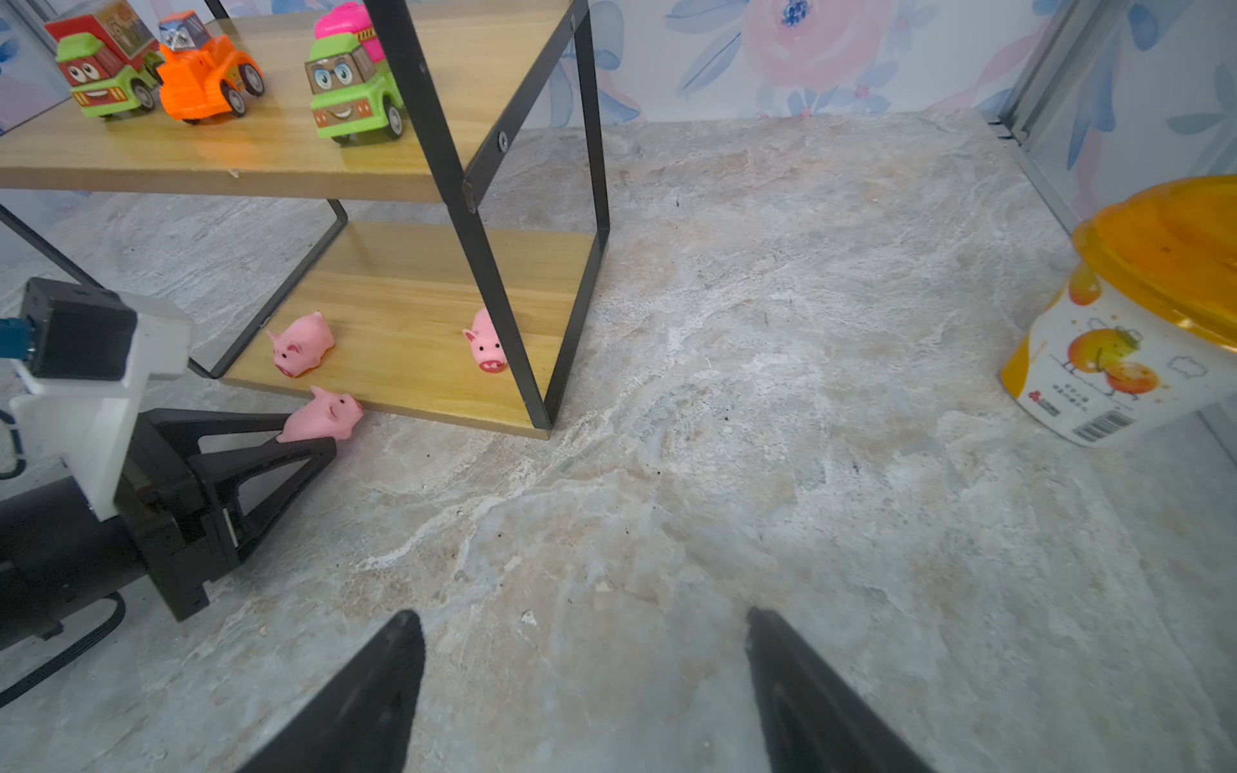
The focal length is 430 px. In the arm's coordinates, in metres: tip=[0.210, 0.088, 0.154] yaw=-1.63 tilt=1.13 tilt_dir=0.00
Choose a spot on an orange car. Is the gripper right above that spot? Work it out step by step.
Orange car: pixel (208, 71)
Where the gripper would land: (616, 693)
Error right in the picture ≈ -0.169 m
Error up in the picture ≈ 0.218 m
Picture right, in the arm's axes = (cos(yaw), sin(yaw)) = (cos(-1.63), sin(-1.63)) = (-0.059, -0.998)
Picture up, in the arm's axes = (-sin(yaw), cos(yaw)) = (0.998, -0.059)
Move = error right × picture right + error up × picture up = -0.169 × (-0.059, -0.998) + 0.218 × (0.998, -0.059) = (0.228, 0.156) m
Target = tip + move = (0.210, 0.088) + (0.228, 0.156) = (0.438, 0.244) m
Length of the move = √(0.228² + 0.156²) = 0.276 m
Lined up (within 0.02 m)? 0.276 ≥ 0.02, so no
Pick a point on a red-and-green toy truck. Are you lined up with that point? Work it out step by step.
Red-and-green toy truck: pixel (109, 60)
Where the gripper would land: (616, 693)
Error right in the picture ≈ -0.228 m
Error up in the picture ≈ 0.238 m
Picture right, in the arm's axes = (cos(yaw), sin(yaw)) = (cos(-1.63), sin(-1.63)) = (-0.059, -0.998)
Picture up, in the arm's axes = (-sin(yaw), cos(yaw)) = (0.998, -0.059)
Move = error right × picture right + error up × picture up = -0.228 × (-0.059, -0.998) + 0.238 × (0.998, -0.059) = (0.251, 0.214) m
Target = tip + move = (0.210, 0.088) + (0.251, 0.214) = (0.461, 0.302) m
Length of the move = √(0.251² + 0.214²) = 0.330 m
Lined up (within 0.02 m)? 0.330 ≥ 0.02, so no
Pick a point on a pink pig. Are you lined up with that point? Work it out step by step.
Pink pig: pixel (332, 411)
Where the gripper would land: (616, 693)
Error right in the picture ≈ -0.182 m
Error up in the picture ≈ 0.150 m
Picture right, in the arm's axes = (cos(yaw), sin(yaw)) = (cos(-1.63), sin(-1.63)) = (-0.059, -0.998)
Picture up, in the arm's axes = (-sin(yaw), cos(yaw)) = (0.998, -0.059)
Move = error right × picture right + error up × picture up = -0.182 × (-0.059, -0.998) + 0.150 × (0.998, -0.059) = (0.160, 0.173) m
Target = tip + move = (0.210, 0.088) + (0.160, 0.173) = (0.370, 0.261) m
Length of the move = √(0.160² + 0.173²) = 0.236 m
Lined up (within 0.02 m)? 0.236 ≥ 0.02, so no
